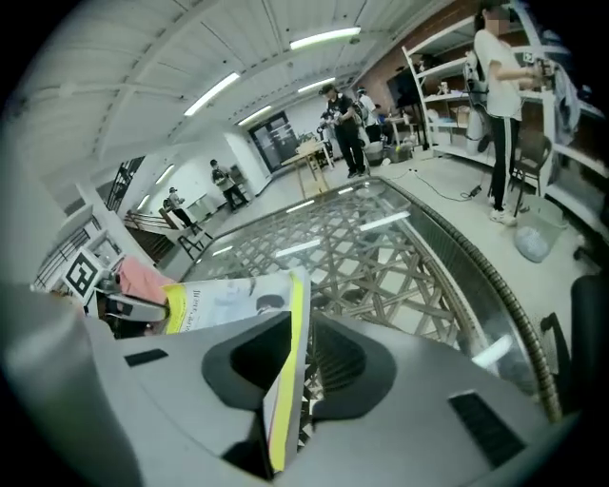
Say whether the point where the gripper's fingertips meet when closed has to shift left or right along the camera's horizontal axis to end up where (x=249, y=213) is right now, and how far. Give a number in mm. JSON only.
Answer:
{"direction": "left", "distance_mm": 1303}

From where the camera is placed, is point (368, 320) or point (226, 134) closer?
point (368, 320)

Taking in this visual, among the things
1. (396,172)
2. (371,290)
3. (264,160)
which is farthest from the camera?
(264,160)

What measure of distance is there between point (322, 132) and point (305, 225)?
3955 millimetres

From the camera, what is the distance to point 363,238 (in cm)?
22.2

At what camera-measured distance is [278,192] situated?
376.2cm

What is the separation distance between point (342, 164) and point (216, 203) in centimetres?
439.8

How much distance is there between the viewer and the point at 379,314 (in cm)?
13.0

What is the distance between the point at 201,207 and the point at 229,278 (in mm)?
5734

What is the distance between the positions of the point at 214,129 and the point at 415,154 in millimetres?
5345

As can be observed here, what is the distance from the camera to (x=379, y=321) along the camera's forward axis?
0.124 m

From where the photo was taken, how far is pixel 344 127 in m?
1.887

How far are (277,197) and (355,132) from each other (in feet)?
7.234

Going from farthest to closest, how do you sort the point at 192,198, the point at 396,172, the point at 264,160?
1. the point at 264,160
2. the point at 192,198
3. the point at 396,172

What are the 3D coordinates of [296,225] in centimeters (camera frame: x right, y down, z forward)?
(-1.5, -3.5, 33.7)

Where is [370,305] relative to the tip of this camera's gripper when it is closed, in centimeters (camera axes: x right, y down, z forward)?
(8.1, 1.9, 3.5)

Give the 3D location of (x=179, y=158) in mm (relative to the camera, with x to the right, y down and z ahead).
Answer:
(-4256, -2846, 3627)

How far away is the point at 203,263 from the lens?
0.399m

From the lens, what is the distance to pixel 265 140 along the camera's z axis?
5351mm

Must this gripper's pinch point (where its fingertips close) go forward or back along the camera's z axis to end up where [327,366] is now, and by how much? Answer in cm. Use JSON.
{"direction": "back", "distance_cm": 2.7}

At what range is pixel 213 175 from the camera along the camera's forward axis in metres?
3.338

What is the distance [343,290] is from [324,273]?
4.1 cm

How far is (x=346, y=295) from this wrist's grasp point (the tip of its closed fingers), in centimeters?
8.4

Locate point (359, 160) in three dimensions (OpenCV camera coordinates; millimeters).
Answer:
(964, -1378, 2179)

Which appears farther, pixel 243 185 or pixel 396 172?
pixel 243 185

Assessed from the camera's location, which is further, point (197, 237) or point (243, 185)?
point (243, 185)

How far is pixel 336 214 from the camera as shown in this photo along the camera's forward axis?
12.00 inches
